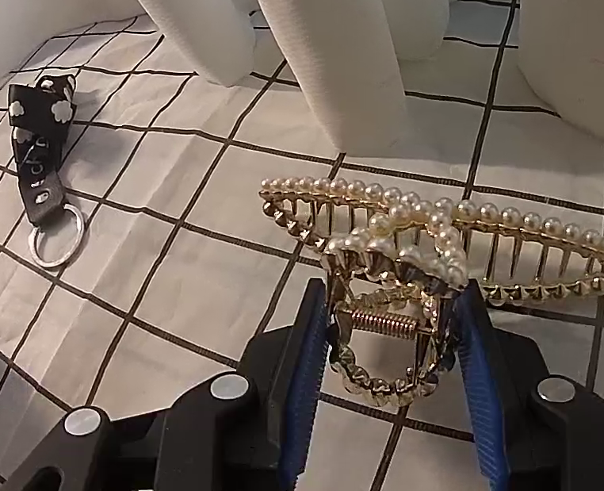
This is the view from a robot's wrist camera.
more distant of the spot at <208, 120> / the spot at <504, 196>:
the spot at <208, 120>
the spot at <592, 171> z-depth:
13.8 cm
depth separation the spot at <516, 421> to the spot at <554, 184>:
7.0 cm
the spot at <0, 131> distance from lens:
25.9 cm
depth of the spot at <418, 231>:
10.4 cm
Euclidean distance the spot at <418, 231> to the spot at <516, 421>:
4.7 cm
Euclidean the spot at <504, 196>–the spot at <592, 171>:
3.3 cm
